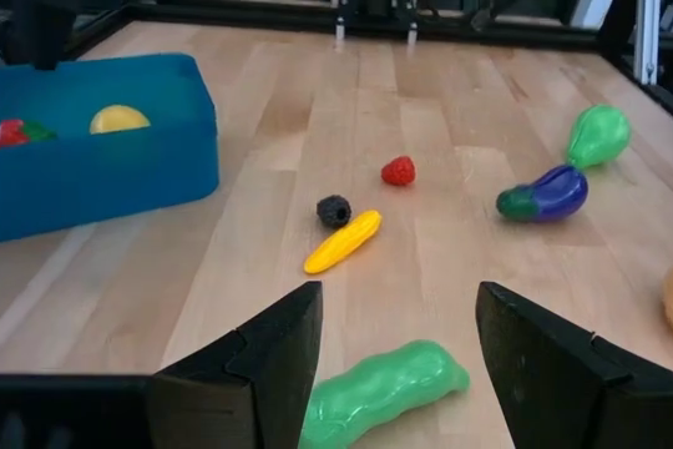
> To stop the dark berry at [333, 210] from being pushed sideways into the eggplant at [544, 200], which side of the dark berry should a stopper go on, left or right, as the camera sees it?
right
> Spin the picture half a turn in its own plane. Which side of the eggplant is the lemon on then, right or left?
right
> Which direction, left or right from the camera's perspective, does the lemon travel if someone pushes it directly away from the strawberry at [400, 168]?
left
